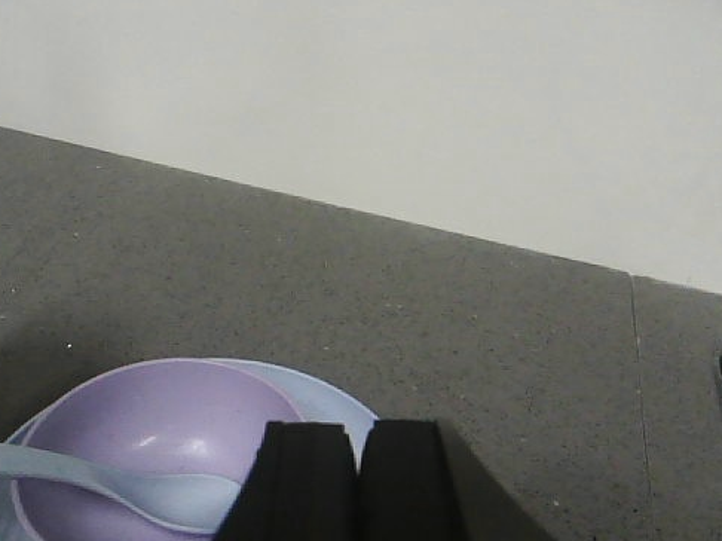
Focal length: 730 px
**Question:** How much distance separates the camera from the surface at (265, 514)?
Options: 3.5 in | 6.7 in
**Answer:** 3.5 in

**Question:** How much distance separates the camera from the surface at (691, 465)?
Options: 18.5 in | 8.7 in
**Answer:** 18.5 in

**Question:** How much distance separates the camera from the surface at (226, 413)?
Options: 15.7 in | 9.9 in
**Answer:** 15.7 in

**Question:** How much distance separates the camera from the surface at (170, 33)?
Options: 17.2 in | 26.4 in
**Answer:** 26.4 in

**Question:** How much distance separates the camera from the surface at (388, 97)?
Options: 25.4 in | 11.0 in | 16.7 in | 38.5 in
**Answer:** 25.4 in

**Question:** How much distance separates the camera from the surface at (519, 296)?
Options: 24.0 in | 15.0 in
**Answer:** 24.0 in

